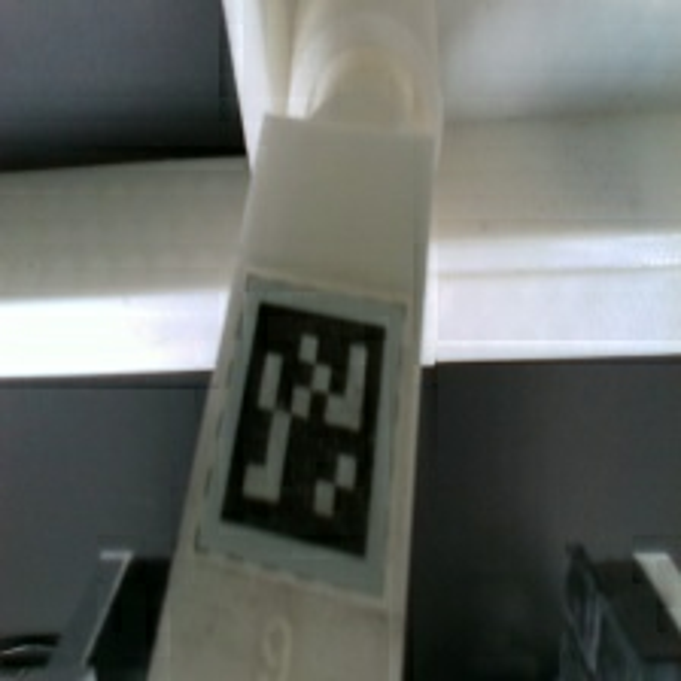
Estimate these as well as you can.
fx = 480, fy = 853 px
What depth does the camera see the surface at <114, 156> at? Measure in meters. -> 0.145 meters or so.
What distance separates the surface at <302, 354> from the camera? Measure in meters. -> 0.067 meters, roughly.
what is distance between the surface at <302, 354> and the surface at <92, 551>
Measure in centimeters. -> 26.6 centimeters
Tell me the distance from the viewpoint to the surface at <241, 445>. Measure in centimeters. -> I'd estimate 6.3 centimeters.
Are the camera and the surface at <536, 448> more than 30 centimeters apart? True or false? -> False
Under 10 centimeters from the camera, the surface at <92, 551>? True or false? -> False
